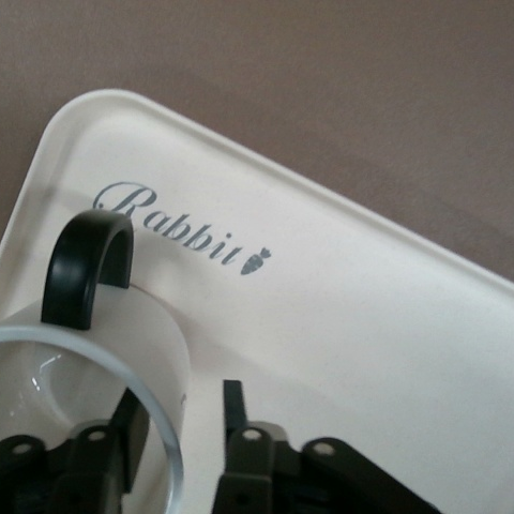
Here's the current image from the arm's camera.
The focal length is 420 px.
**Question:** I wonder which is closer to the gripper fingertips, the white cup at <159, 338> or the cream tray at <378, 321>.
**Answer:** It's the white cup that's closer.

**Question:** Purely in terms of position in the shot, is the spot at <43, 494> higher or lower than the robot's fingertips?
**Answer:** In the shot, the spot at <43, 494> appears lower than the robot's fingertips.

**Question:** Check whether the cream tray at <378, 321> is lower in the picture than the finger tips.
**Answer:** No.

